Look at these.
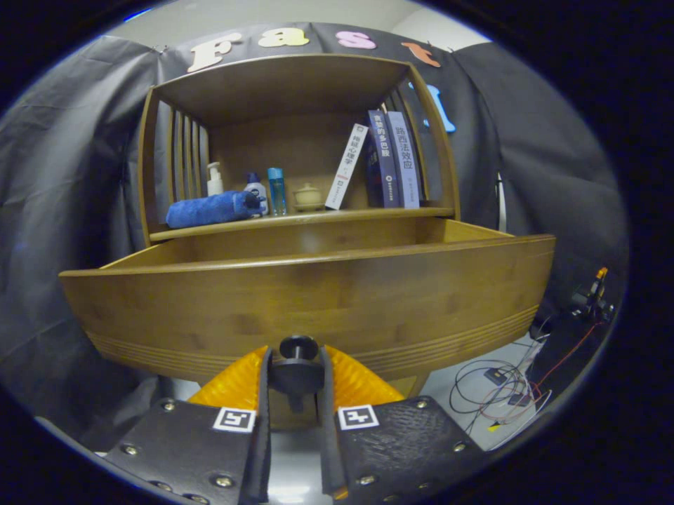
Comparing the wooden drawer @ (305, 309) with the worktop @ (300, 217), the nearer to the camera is the wooden drawer.
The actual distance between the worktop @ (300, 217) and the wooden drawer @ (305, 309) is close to twenty-two centimetres.
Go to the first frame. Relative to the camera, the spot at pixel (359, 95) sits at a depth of forty-nine centimetres.
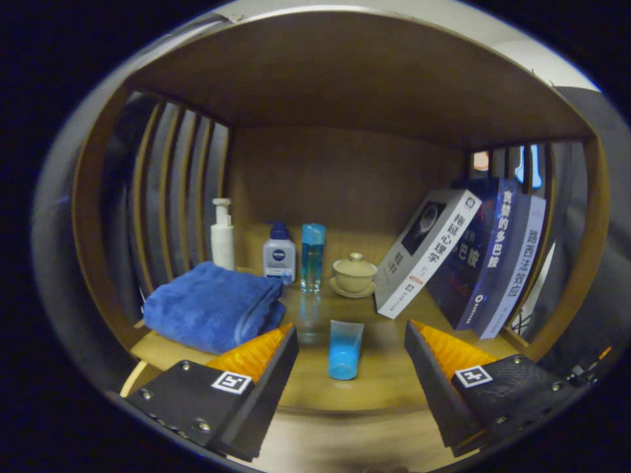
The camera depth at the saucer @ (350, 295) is thirty-six centimetres.
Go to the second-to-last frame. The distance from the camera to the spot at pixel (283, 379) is eleven centimetres.
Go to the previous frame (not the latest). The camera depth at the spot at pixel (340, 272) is fourteen centimetres.
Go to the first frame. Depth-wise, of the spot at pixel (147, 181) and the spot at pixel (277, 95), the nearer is the spot at pixel (147, 181).
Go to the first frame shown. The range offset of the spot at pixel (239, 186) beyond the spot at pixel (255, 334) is forty-eight centimetres.
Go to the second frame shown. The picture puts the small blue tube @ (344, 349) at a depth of twenty centimetres.
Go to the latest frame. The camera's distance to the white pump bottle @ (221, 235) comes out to thirty-six centimetres.
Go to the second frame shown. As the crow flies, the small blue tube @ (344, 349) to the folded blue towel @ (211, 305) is sixteen centimetres.
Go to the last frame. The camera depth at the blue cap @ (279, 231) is thirty-eight centimetres.
